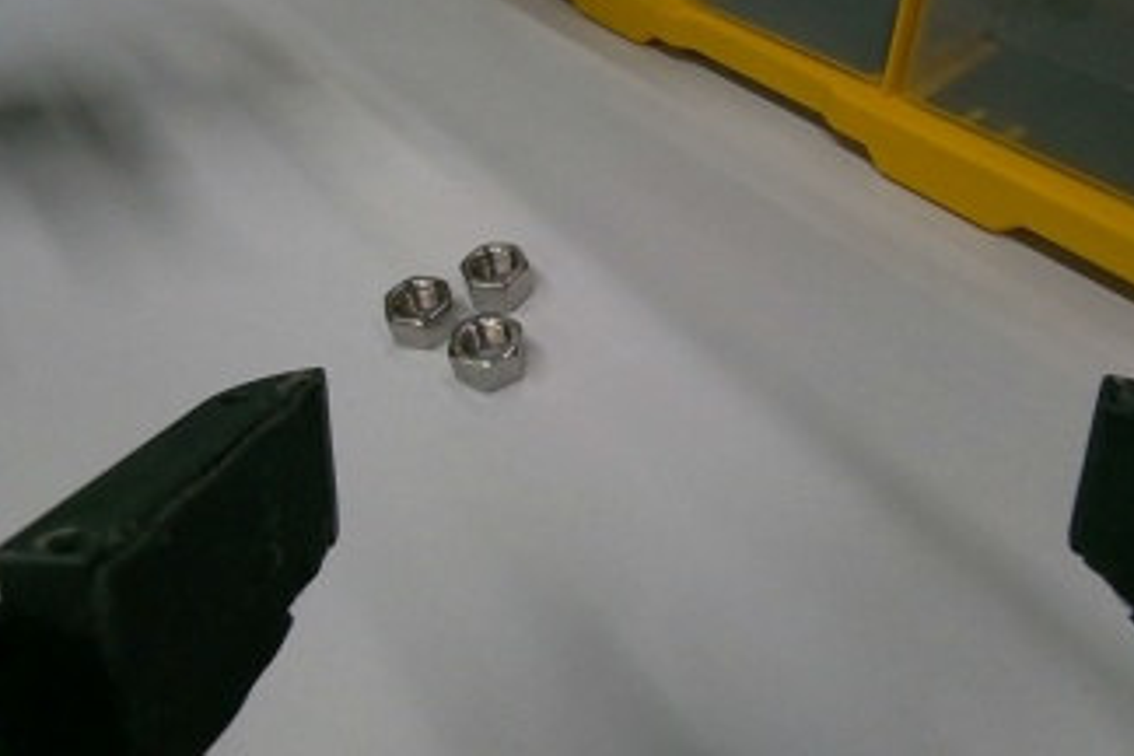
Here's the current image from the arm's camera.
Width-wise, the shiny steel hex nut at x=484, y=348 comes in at 0.02 m.
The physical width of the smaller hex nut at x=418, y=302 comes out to 0.02 m.
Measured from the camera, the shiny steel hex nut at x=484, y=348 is 0.24 m away.
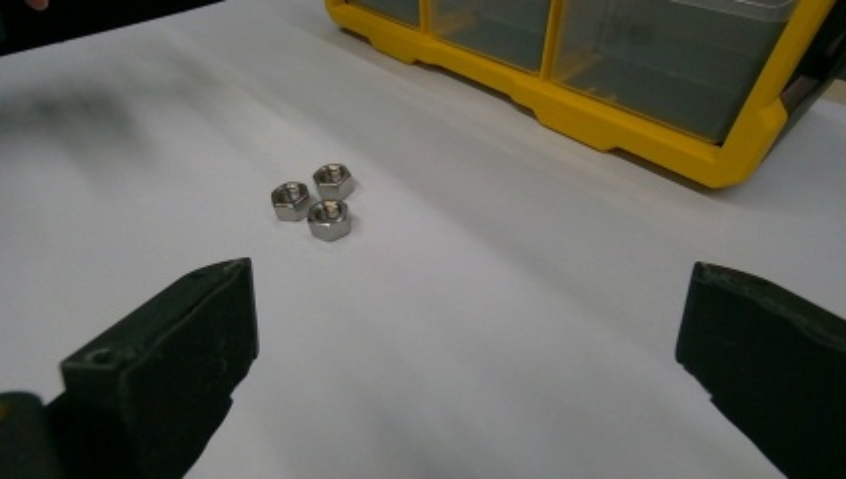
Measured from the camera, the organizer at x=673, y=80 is 0.24 m away.
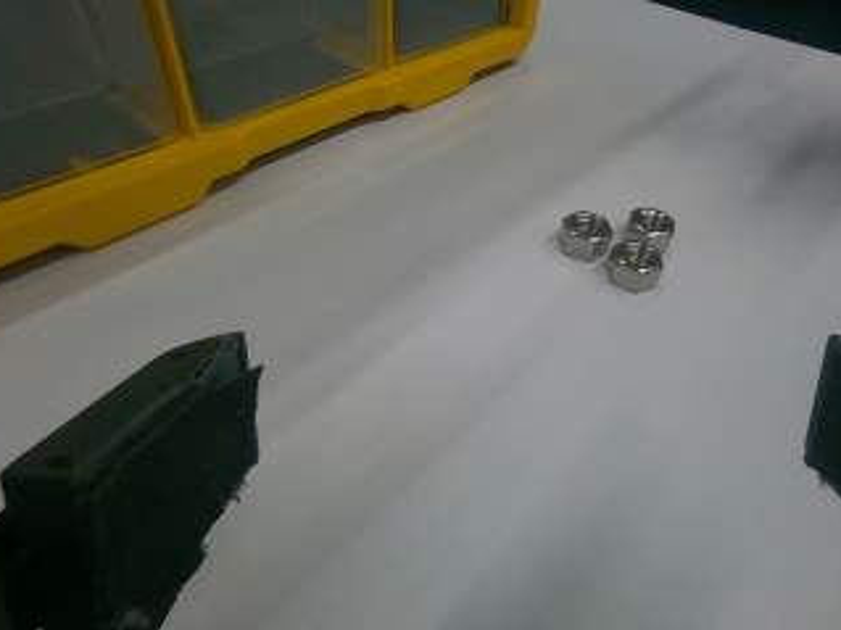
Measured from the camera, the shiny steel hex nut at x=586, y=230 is 0.27 m away.
